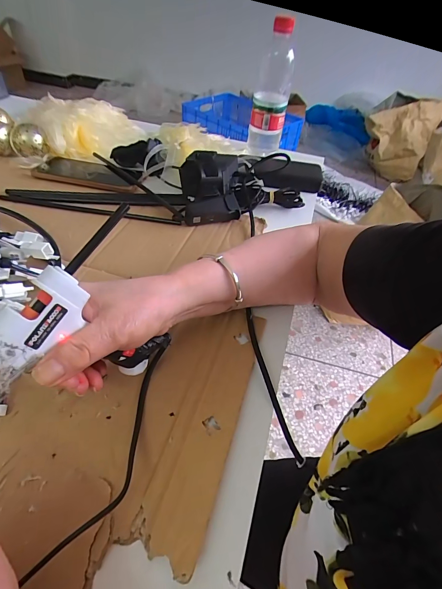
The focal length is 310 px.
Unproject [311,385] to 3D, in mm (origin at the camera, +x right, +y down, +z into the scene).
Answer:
(337, 339, 1173)

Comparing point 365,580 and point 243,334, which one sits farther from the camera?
point 243,334

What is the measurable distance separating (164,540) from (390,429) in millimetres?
169

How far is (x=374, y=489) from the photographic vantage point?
0.20 meters

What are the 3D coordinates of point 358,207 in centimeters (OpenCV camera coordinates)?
(92.5, -58.6, 211.3)

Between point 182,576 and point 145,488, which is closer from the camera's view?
point 182,576

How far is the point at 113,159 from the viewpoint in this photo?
1.853 feet

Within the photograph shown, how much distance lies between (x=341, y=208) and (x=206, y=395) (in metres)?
2.05

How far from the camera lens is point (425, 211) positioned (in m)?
1.33

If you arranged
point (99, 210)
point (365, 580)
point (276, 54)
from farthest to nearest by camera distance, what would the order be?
point (276, 54) > point (99, 210) > point (365, 580)

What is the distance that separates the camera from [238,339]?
32.4 centimetres

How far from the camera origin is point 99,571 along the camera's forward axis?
0.646 feet

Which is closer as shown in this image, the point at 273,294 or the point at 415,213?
the point at 273,294

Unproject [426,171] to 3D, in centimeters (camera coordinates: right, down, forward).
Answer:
(134.2, -80.1, 204.5)

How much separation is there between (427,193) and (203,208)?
4.355 ft

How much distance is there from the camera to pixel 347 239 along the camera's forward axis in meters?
0.31

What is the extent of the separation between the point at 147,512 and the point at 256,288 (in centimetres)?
19.9

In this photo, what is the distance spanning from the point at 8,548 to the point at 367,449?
0.24 m

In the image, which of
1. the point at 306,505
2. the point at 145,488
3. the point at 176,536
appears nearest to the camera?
the point at 176,536

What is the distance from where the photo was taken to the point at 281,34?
0.52m

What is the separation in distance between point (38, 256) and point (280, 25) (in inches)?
20.59

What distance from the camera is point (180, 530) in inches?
8.10

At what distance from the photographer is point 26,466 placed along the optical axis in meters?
0.23
